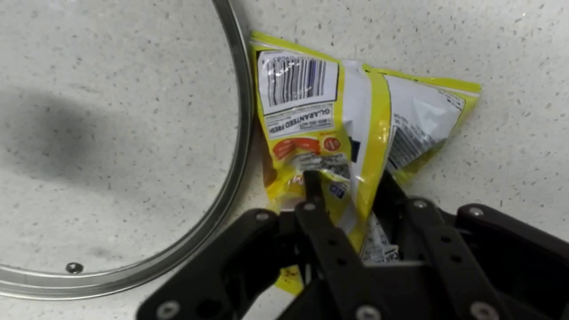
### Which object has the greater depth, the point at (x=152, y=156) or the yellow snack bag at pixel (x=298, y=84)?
The point at (x=152, y=156)

